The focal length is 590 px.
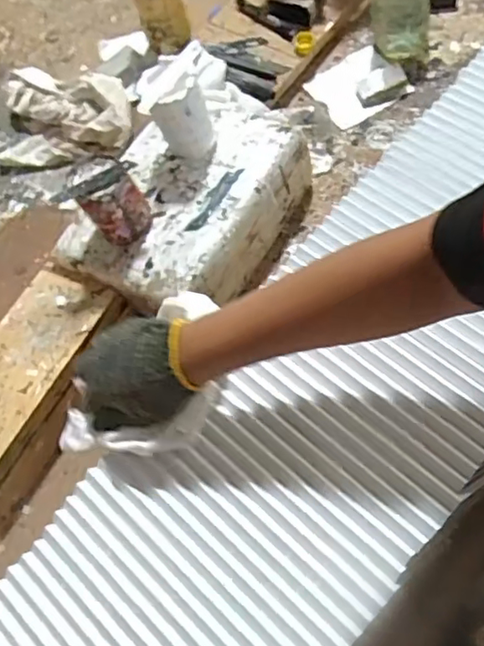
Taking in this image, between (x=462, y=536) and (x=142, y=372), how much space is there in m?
0.346

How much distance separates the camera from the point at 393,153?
67.4 centimetres

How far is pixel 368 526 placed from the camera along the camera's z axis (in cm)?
47.8

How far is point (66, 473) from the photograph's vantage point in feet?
2.333

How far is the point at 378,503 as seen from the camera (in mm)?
485

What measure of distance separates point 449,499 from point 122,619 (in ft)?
1.004

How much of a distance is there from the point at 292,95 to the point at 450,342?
1.651 ft

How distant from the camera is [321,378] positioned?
1.845ft

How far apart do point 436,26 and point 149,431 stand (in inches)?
29.65

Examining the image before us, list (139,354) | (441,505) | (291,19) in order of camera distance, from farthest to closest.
(291,19), (139,354), (441,505)

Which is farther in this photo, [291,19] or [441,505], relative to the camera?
[291,19]

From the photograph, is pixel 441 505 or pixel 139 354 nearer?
pixel 441 505

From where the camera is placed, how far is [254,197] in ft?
2.366

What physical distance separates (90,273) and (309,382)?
1.020ft

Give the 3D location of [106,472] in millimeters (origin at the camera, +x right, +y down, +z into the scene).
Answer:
(-123, 149, 580)

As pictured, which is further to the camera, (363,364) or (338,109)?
(338,109)

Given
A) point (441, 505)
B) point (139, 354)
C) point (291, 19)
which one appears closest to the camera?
point (441, 505)

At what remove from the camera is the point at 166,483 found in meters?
0.553

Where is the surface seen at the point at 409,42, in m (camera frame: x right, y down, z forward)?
(0.254, -0.399, 0.896)

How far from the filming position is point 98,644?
514mm

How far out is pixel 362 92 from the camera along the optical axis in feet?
2.837

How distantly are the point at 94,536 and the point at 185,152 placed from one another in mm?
451

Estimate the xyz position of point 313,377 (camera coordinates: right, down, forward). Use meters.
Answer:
(0.073, 0.058, 0.567)
